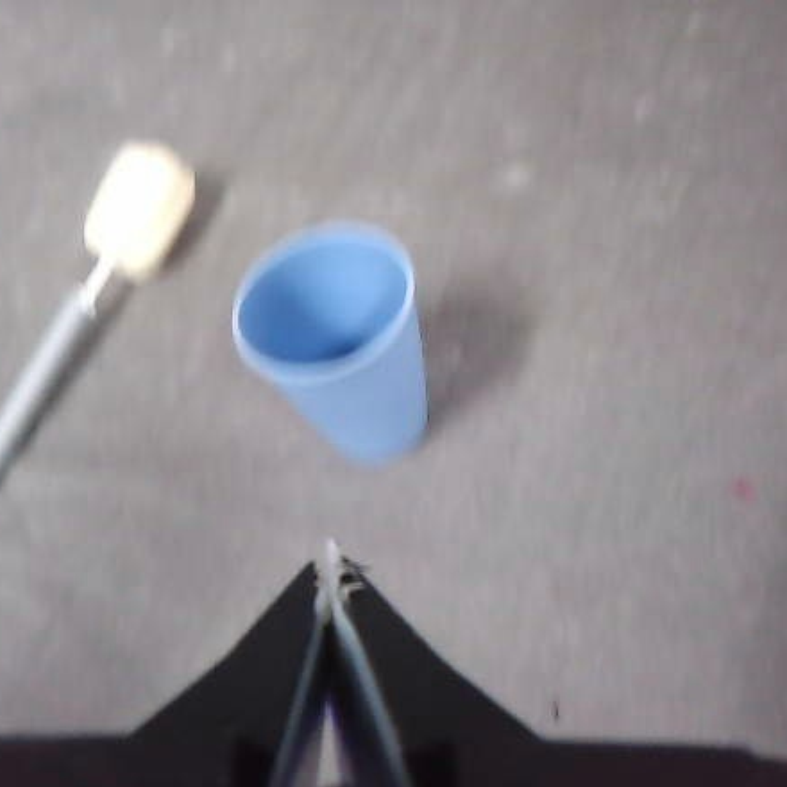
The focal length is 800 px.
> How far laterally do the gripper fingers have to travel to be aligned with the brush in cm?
16.8 centimeters left
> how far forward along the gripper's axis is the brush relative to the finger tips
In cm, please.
39.1 centimeters
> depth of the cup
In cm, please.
40.4 centimeters
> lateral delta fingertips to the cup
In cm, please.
0.5 centimeters right
